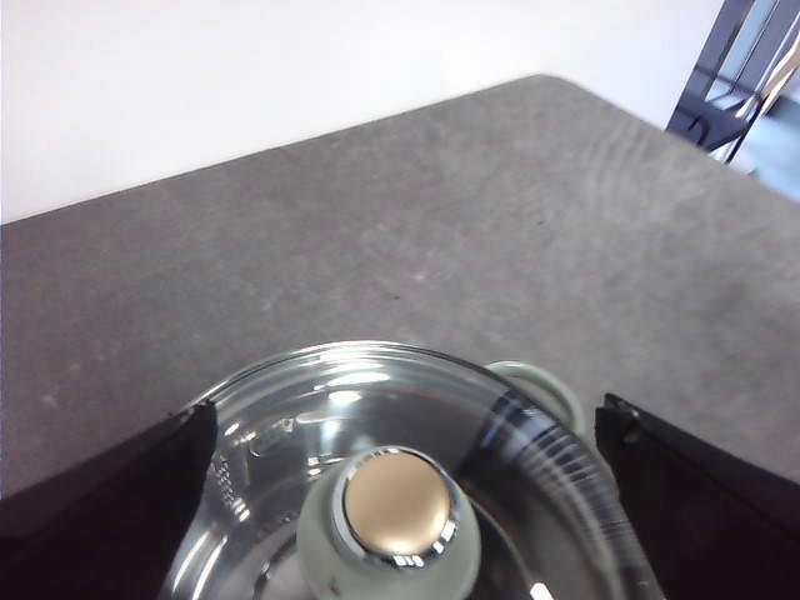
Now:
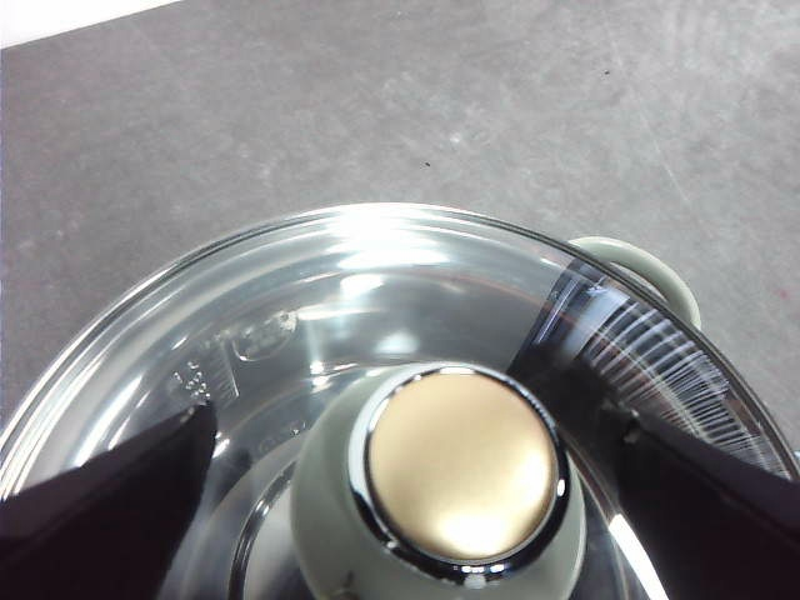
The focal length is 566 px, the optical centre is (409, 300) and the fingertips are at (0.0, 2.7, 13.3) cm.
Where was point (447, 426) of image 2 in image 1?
[388, 483]
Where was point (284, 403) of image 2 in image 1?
[283, 488]
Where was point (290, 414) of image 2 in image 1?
[288, 501]
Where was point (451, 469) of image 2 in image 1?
[391, 506]
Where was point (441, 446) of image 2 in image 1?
[386, 494]
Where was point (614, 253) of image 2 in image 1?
[522, 372]
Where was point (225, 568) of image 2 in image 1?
out of view
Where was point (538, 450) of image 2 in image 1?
[440, 494]
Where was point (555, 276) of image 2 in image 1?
[478, 391]
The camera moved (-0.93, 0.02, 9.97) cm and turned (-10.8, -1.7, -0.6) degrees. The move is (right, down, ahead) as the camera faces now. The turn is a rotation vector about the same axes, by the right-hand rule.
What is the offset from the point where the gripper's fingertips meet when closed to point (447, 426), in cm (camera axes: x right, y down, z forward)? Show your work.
In image 1: (388, 483)
Lens distortion: small
Corrected for the turn = (388, 483) rotated by (10.8, 1.7, 0.6) degrees = (404, 370)
Disparity in y = 370 - 426 = -56 px
Pixels from centre = 370 - 300 = 70 px
Depth = (focal length * move down - pixels from centre * move ahead) / disparity = (566 * 0.02 - 70 * 9.97) / (-56) = (11.32 - 697.9) / (-56) = -686.58 / (-56) = 12.3 cm
Right of the camera = (x - centre x) * depth / focal length = (447 - 409) * 12.3 / 566 = 0.8 cm
Down from the camera = (y - centre y) * depth / focal length = (426 - 300) * 12.3 / 566 = 2.7 cm
From the fingertips = (right, down, depth) - fingertips = (0.8, 2.7, 12.3) - (0.0, 2.7, 13.3) = (0.8, 0.0, -1.0) cm
Would closing now pinch that exact spot? yes
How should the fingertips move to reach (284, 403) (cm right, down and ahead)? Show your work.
In image 1: (283, 488)
Lens distortion: small
Corrected for the turn = (283, 488) rotated by (10.8, 1.7, 0.6) degrees = (304, 373)
Disparity in y = 373 - 403 = -30 px
Pixels from centre = 373 - 300 = 73 px
Depth = (focal length * move down - pixels from centre * move ahead) / disparity = (566 * 0.02 - 73 * 9.97) / (-30) = (11.32 - 727.81) / (-30) = -716.49 / (-30) = 23.9 cm
Right of the camera = (x - centre x) * depth / focal length = (284 - 409) * 23.9 / 566 = -5.3 cm
Down from the camera = (y - centre y) * depth / focal length = (403 - 300) * 23.9 / 566 = 4.3 cm
From the fingertips = (right, down, depth) - fingertips = (-5.3, 4.3, 23.9) - (0.0, 2.7, 13.3) = (-5.3, 1.6, 10.6) cm
Would closing now pinch that exact spot? no
